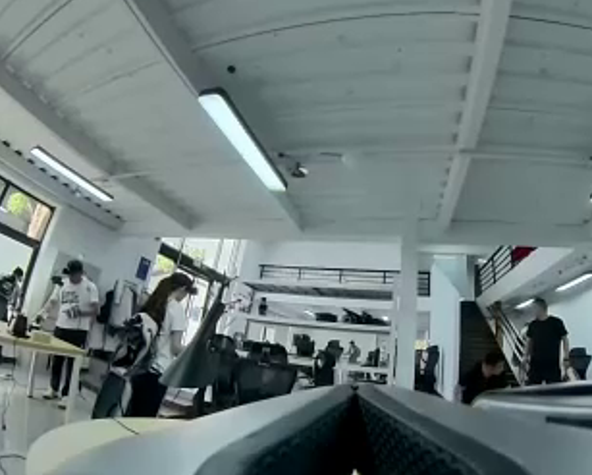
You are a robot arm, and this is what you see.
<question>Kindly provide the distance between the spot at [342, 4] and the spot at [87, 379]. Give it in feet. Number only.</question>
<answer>16.7</answer>
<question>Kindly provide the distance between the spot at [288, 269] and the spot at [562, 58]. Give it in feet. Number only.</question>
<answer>14.4</answer>
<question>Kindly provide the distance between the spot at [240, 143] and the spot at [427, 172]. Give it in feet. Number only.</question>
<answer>5.0</answer>
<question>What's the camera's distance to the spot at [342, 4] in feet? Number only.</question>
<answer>3.8</answer>
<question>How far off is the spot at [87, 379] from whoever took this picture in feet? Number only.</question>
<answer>11.8</answer>
